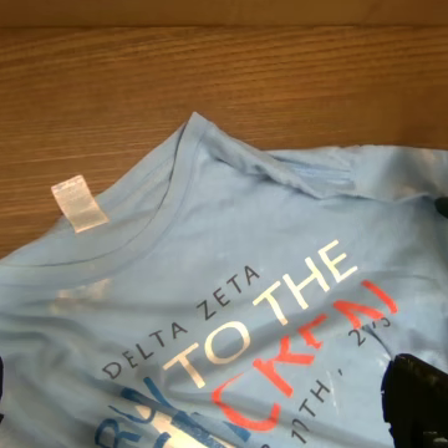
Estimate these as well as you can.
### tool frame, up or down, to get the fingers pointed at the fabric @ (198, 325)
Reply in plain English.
In the gripper's frame, pointing straight at the fabric @ (198, 325) requires the gripper to move down.

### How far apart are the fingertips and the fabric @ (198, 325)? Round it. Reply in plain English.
The straight-line distance between the gripper tips and the fabric @ (198, 325) is 23 cm.

